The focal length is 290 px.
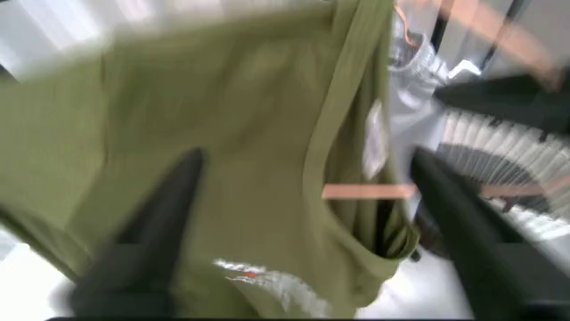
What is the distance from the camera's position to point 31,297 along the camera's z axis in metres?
1.230

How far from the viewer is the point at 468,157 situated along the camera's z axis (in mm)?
1090

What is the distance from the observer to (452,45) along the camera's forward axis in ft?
5.059

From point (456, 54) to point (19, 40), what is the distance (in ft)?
6.288

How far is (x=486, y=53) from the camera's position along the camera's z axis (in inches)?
62.61

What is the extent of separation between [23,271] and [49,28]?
113.2 cm

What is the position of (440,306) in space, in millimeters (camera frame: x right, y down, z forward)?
(572, 524, 1037)

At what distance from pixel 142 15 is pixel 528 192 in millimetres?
1396

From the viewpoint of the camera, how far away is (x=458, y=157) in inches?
43.58

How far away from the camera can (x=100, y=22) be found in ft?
2.849

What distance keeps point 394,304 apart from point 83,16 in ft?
4.592

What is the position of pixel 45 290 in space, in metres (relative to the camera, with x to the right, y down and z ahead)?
(-1.027, 0.557, 1.239)

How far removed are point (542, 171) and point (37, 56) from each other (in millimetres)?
1609

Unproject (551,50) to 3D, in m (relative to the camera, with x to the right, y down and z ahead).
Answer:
(1.171, -0.485, 1.245)

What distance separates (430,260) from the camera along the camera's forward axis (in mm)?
1131

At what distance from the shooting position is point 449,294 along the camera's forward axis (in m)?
1.028

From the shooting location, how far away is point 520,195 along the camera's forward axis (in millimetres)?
1001

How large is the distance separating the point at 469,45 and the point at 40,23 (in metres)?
1.904
